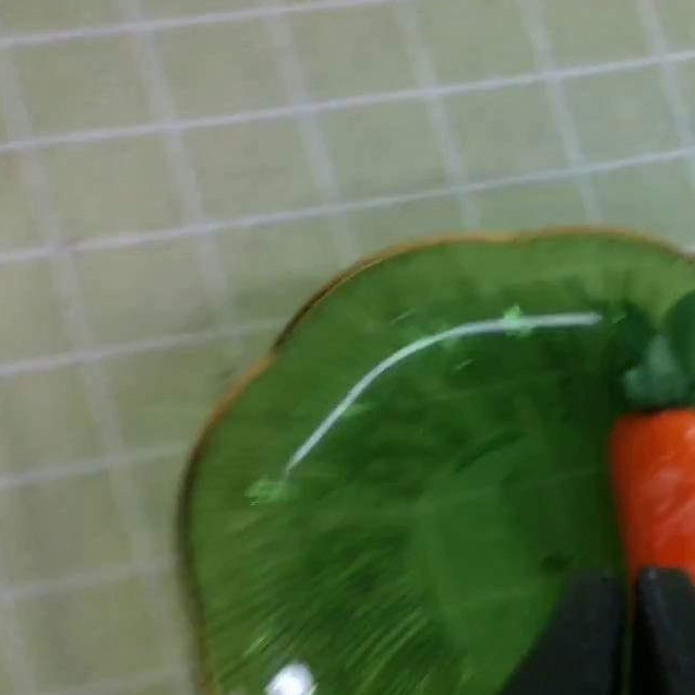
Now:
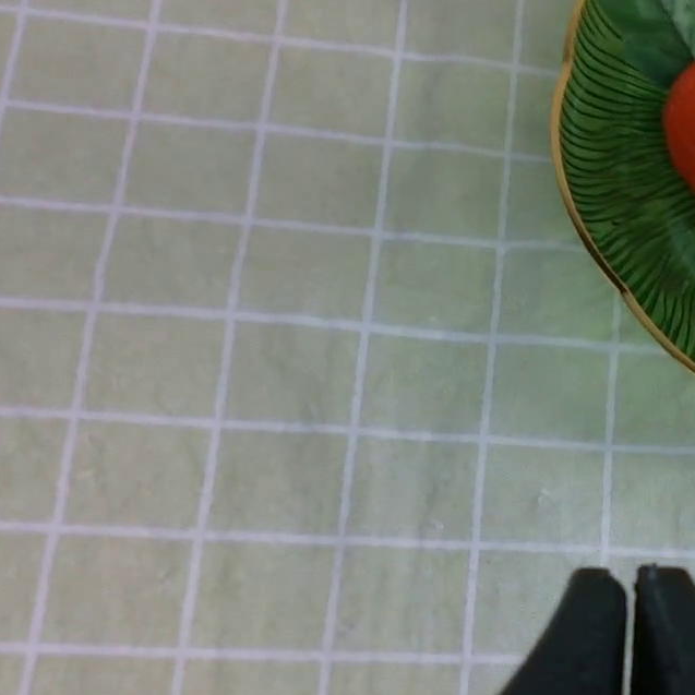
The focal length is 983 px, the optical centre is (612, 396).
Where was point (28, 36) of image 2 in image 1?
out of view
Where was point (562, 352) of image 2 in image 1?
out of view
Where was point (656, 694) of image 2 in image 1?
on the gripper
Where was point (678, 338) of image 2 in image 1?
out of view
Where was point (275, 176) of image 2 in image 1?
out of view
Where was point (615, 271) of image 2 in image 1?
out of view
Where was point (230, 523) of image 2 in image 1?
out of view
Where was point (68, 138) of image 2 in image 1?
out of view
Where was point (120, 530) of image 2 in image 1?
out of view
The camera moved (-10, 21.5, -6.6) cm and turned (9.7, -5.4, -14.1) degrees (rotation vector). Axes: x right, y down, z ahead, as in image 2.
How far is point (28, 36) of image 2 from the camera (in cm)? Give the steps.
Same point in image 1: out of view, so can't triangulate
Depth by eye: about 38.3 cm
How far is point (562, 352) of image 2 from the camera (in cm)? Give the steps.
Same point in image 1: out of view, so can't triangulate
Depth by eye: about 38.2 cm
